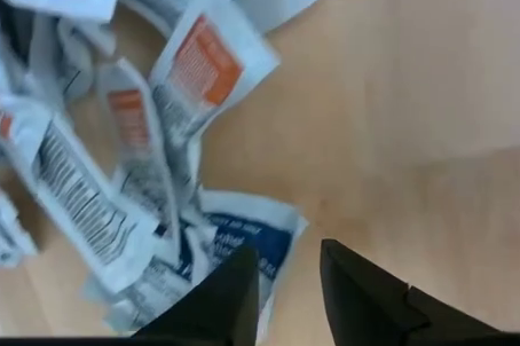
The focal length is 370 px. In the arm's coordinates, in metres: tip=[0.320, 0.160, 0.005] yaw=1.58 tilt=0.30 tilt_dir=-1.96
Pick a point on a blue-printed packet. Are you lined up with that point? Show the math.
Blue-printed packet: at (241, 235)
Where the gripper would land: (305, 244)
Offset right in the picture ≈ -0.019 m
Offset up in the picture ≈ 0.003 m
Picture right, in the arm's axes = (cos(yaw), sin(yaw)) = (cos(1.58), sin(1.58)) = (-0.009, 1.000)
Picture up, in the arm's axes = (-sin(yaw), cos(yaw)) = (-1.000, -0.009)
Move = offset right × picture right + offset up × picture up = -0.019 × (-0.009, 1.000) + 0.003 × (-1.000, -0.009) = (-0.003, -0.019) m
Target = tip + move = (0.320, 0.160) + (-0.003, -0.019) = (0.317, 0.141) m
Distance to move = √((-0.003)² + (-0.019)²) = 0.019 m
Lined up (within 0.02 m)? 0.019 < 0.02, so yes
